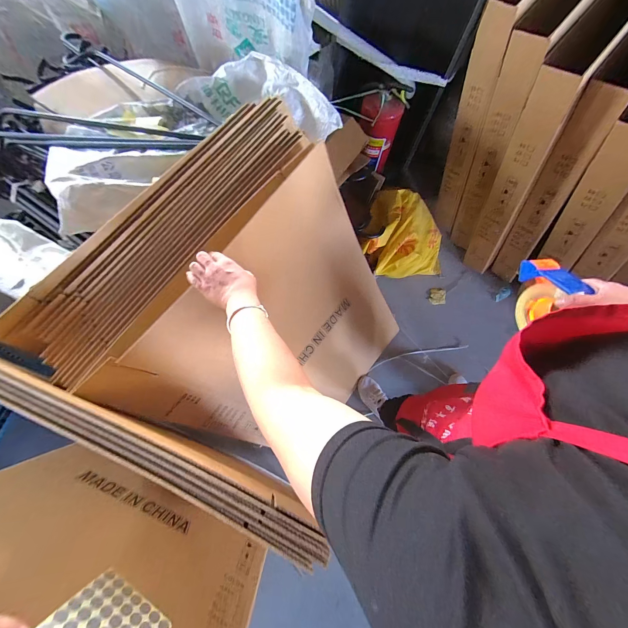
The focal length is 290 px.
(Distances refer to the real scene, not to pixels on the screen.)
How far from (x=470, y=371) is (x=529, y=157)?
32.42 inches

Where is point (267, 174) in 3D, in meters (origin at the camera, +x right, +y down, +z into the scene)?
(-0.102, -0.305, 0.625)

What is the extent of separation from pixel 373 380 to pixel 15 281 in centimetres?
114.9

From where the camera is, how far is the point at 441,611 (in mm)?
109

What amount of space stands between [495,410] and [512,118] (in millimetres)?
957

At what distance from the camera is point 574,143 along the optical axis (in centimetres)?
76.1

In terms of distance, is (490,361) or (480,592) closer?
(480,592)

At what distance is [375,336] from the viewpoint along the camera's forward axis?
4.108ft

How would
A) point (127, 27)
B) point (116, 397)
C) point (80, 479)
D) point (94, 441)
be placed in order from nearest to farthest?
point (94, 441) → point (116, 397) → point (80, 479) → point (127, 27)

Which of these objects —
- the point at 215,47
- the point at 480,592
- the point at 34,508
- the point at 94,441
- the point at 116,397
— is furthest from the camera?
the point at 215,47

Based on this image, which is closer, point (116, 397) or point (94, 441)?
point (94, 441)

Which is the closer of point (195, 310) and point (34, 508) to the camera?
point (195, 310)

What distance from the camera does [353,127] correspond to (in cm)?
103.3

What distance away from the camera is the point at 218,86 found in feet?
2.996

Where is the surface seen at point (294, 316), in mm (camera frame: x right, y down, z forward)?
(-62, 9, 907)

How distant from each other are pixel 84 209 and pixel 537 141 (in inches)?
47.54

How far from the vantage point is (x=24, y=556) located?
589mm

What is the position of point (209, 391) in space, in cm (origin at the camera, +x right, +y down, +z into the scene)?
(-27.1, 20.1, 74.1)

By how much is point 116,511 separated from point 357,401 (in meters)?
0.867

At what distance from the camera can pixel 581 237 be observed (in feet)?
2.972

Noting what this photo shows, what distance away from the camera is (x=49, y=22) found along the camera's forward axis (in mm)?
1253

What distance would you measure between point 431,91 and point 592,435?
1181 millimetres

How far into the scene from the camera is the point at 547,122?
2.414ft
